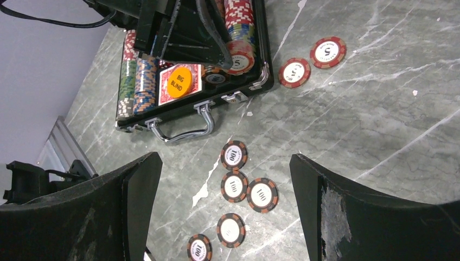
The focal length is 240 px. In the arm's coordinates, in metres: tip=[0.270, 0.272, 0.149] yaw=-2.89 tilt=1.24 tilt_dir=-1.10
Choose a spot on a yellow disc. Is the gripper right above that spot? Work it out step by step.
Yellow disc: at (179, 81)
Spot straight below the gripper: (296, 178)
Offset right in the image ≈ -0.152 m
Offset up in the image ≈ 0.147 m
Image right, in the arm's axes = (cos(yaw), sin(yaw)) = (cos(-2.89), sin(-2.89)) = (-0.969, -0.249)
Image up, in the arm's axes = (-sin(yaw), cos(yaw)) = (0.249, -0.969)
Move = offset right × image right + offset up × image up = -0.152 × (-0.969, -0.249) + 0.147 × (0.249, -0.969) = (0.184, -0.105) m
New position = tip + move = (0.270, 0.272) + (0.184, -0.105) = (0.454, 0.167) m
Length of the move = √(0.184² + (-0.105)²) = 0.212 m
Lined up (within 0.02 m)? 0.212 ≥ 0.02, so no
